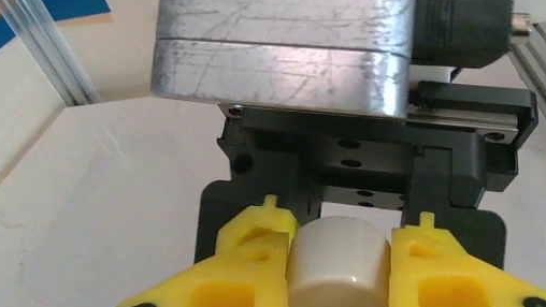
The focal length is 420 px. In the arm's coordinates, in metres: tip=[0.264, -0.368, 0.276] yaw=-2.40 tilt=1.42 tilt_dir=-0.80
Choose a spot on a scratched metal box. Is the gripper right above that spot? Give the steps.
Scratched metal box: at (279, 35)
Where the gripper would land: (339, 256)
Gap right in the image ≈ 0.001 m
Gap up in the image ≈ -0.001 m
Image right, in the arm's axes = (cos(yaw), sin(yaw)) = (cos(-2.40), sin(-2.40)) = (-0.737, -0.675)
Image up, in the arm's axes = (-sin(yaw), cos(yaw)) = (0.675, -0.737)
Move = gap right × image right + gap up × image up = 0.001 × (-0.737, -0.675) + (-0.001) × (0.675, -0.737) = (-0.001, 0.000) m
Goal = tip + move = (0.264, -0.368) + (-0.001, 0.000) = (0.263, -0.368) m
Distance to move = √((-0.001)² + 0.000²) = 0.001 m
Lined up (within 0.02 m)? 0.001 < 0.02, so yes
